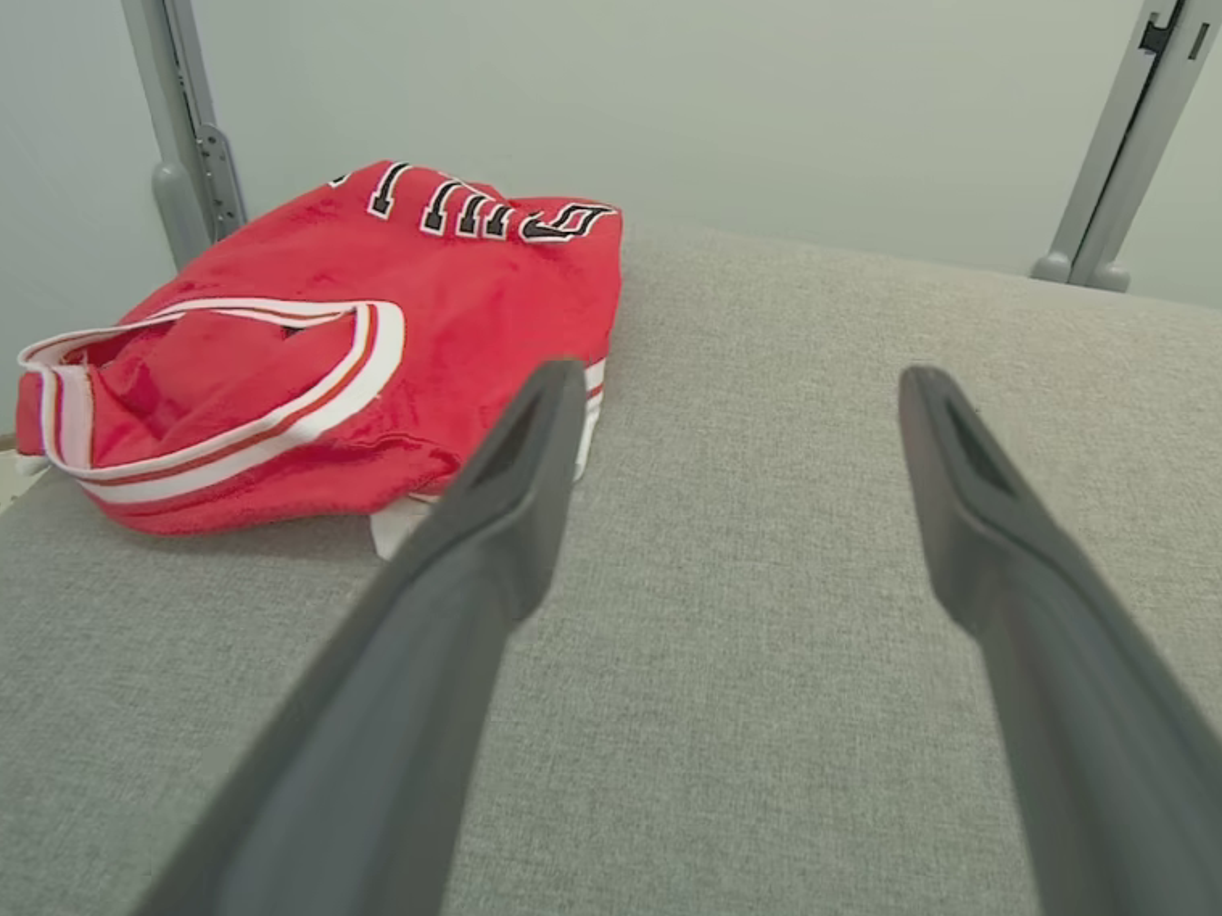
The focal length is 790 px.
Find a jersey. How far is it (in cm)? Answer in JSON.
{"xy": [330, 342], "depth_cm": 30.1}
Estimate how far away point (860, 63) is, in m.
0.792
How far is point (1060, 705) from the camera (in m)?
0.063
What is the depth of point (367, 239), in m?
0.384
